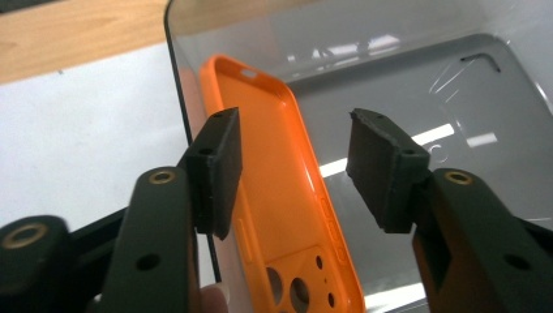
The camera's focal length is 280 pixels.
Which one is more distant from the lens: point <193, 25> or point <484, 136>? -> Point <193, 25>.
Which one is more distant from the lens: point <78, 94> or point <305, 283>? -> Point <78, 94>.
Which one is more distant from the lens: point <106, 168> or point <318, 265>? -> Point <106, 168>.
